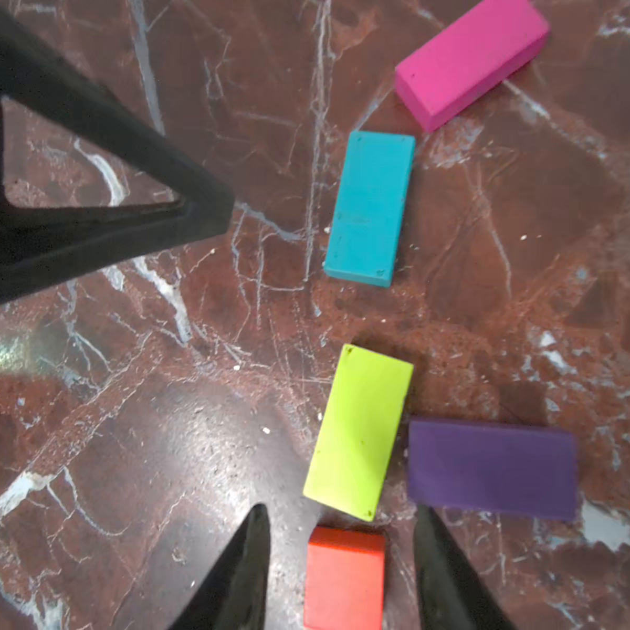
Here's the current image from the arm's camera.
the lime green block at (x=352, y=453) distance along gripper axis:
1.6 inches
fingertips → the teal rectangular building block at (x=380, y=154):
5.2 inches
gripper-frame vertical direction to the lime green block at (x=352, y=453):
down
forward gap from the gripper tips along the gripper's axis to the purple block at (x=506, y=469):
1.3 inches
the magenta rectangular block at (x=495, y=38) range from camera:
6.0 inches
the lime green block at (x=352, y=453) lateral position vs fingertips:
0.2 inches to the right
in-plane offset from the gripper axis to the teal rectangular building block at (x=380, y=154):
0.7 inches to the right; 3.1 inches up
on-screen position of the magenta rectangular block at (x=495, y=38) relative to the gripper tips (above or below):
above
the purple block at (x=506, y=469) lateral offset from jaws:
2.4 inches to the right
